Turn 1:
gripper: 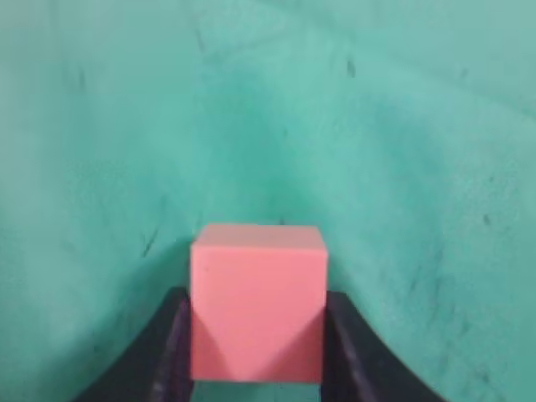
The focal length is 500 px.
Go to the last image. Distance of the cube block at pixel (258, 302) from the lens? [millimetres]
110 millimetres.

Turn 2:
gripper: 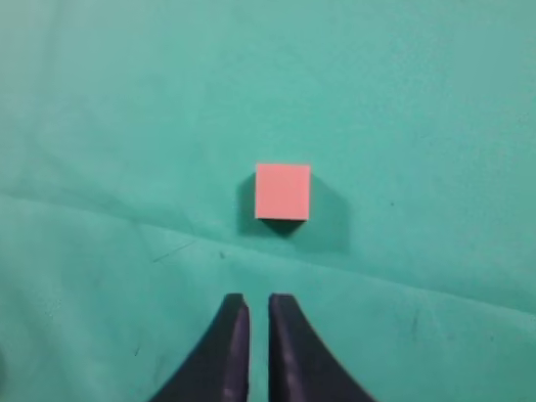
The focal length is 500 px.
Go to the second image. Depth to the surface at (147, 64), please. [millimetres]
377 millimetres.

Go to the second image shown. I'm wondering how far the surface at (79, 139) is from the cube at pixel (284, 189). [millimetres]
162 millimetres.

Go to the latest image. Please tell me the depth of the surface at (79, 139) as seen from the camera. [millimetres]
374 millimetres.

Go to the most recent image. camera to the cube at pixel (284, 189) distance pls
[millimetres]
332 millimetres.

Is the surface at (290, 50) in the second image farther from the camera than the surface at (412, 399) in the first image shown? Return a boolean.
True

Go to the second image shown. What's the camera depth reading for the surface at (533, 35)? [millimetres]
370 millimetres.

